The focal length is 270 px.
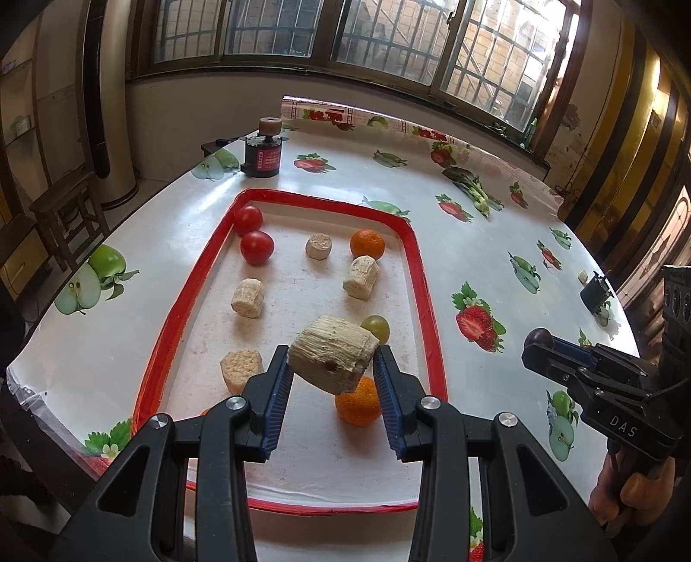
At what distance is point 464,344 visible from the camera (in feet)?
0.792

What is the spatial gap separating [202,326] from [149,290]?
0.073m

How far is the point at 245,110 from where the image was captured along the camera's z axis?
122.9 cm

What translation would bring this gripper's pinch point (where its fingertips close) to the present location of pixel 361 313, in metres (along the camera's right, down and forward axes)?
(0.027, -0.008, 0.111)

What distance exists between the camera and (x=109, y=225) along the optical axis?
127.1 cm

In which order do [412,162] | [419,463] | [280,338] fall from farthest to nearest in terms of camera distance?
[412,162] → [280,338] → [419,463]

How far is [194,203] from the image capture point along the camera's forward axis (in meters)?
0.304

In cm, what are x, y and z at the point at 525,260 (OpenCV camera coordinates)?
(35.2, -4.2, 39.0)

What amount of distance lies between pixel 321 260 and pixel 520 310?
0.275m

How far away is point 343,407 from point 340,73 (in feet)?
4.947

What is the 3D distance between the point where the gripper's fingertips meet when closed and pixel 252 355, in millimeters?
61

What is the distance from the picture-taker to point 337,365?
9.9 cm

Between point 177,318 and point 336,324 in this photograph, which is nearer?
point 336,324

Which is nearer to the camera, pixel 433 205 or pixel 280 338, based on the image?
pixel 280 338

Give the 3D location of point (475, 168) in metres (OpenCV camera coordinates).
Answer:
(0.391, -0.312, 0.600)

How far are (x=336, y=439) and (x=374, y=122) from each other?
0.588 metres

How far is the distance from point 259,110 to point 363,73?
614 mm

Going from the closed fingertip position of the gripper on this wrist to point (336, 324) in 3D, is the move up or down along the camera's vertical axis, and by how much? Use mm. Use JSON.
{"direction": "up", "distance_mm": 18}

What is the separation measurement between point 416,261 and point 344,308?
0.098m

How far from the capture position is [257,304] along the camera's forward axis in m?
0.205

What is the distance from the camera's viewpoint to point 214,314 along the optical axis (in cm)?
20.9

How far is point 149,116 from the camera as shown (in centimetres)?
123.2

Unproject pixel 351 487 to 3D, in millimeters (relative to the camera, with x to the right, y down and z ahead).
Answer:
(13, 137, 141)

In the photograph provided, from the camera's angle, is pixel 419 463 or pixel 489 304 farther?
pixel 489 304

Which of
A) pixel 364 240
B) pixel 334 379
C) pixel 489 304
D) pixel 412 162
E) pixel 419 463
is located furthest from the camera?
pixel 412 162

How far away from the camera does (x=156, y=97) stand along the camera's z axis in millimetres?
1146

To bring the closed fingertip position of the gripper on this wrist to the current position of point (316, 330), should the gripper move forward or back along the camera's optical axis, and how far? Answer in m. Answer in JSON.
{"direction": "back", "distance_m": 0.025}
